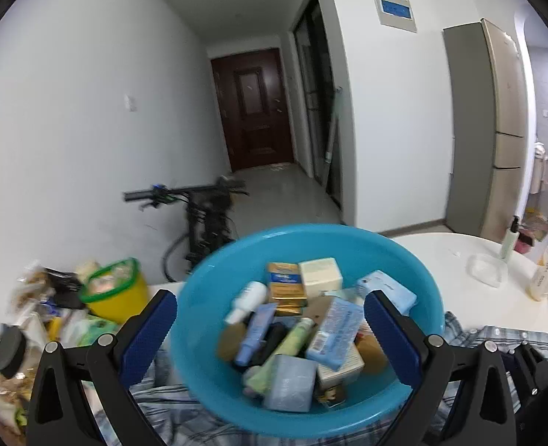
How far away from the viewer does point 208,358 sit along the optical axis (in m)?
0.244

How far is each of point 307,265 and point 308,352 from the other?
0.567ft

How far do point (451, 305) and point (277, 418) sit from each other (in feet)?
1.138

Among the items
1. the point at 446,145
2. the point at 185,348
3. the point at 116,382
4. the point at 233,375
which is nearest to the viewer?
the point at 116,382

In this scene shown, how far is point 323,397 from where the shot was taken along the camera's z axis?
20.4cm

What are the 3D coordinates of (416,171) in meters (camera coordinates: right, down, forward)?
(1.104, -0.404, 1.474)

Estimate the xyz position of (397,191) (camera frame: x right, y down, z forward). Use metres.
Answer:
(0.952, -0.243, 1.557)

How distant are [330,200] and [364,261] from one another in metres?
2.303

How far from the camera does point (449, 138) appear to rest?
4.390 feet

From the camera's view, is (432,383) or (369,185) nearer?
(432,383)

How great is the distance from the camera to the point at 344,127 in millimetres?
1497

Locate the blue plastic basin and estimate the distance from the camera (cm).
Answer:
(411, 257), 28.6 cm

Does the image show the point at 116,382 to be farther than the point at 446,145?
No

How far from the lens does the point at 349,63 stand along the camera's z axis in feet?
3.688

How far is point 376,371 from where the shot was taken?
0.685 feet

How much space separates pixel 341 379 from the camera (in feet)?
0.664

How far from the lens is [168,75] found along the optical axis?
144.3 cm

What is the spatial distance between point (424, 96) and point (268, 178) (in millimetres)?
2764
